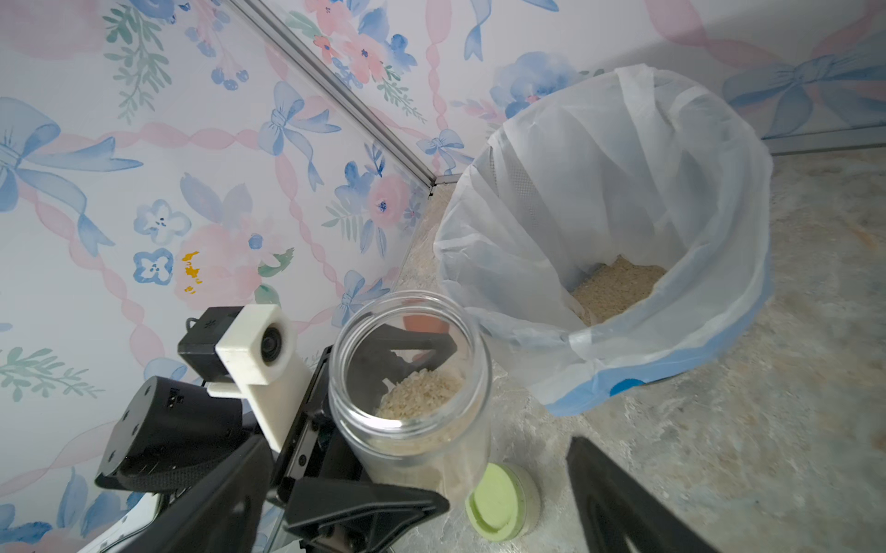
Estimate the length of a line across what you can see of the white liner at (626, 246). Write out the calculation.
Real size ~ 26.0 cm
Opposite edges: (521, 112), (714, 358)
Size in pixels = sqrt((714 - 521)**2 + (358 - 112)**2) = 313 px
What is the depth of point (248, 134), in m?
0.612
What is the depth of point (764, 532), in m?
0.293
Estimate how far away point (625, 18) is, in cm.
37.3
